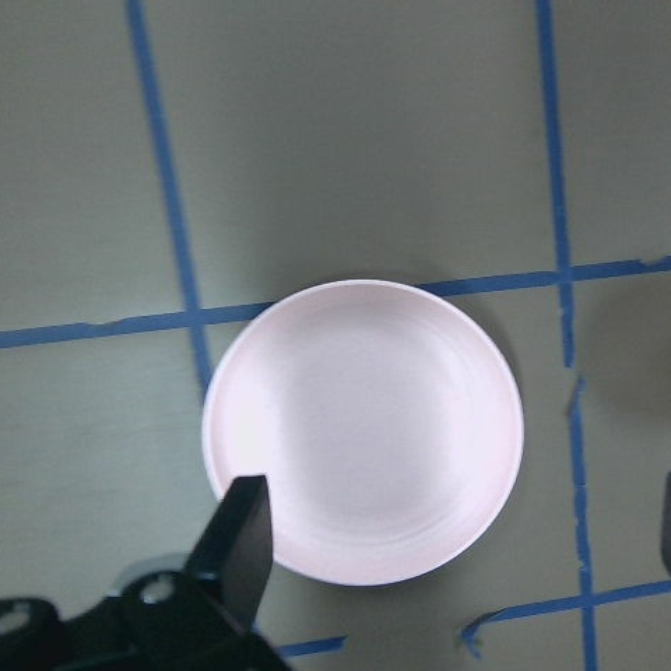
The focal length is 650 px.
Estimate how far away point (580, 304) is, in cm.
44.0
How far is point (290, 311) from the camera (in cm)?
39.4
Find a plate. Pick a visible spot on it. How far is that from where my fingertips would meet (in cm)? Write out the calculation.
Where the fingertips would meet: pixel (465, 491), depth ~ 15.9 cm
Plate: pixel (365, 394), depth ~ 42.6 cm
Ahead = object depth - fingertip depth = 42.6 - 15.9 = 26.7 cm
Right of the fingertips ~ -4.6 cm
Down from the fingertips ~ 0.2 cm
Distance = sqrt(ahead**2 + right**2 + down**2) = sqrt(26.7**2 + (-4.6)**2 + 0.2**2) = 27.1 cm
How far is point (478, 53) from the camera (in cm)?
40.4
